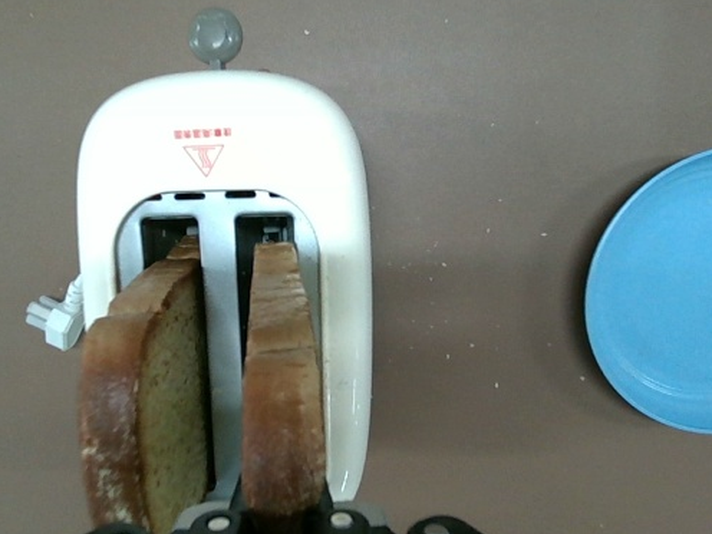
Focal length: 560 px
(1) Find the distance between the spot at pixel (566, 194) and the camera.
Solution: 39.5 cm
(2) Find the distance between the spot at pixel (392, 389) and the camera.
Solution: 41.6 cm
(3) Find the distance between the toaster at (223, 147) and the camera.
Solution: 22.5 cm
(4) Find the distance between the spot at pixel (193, 233) and the camera.
Solution: 26.9 cm
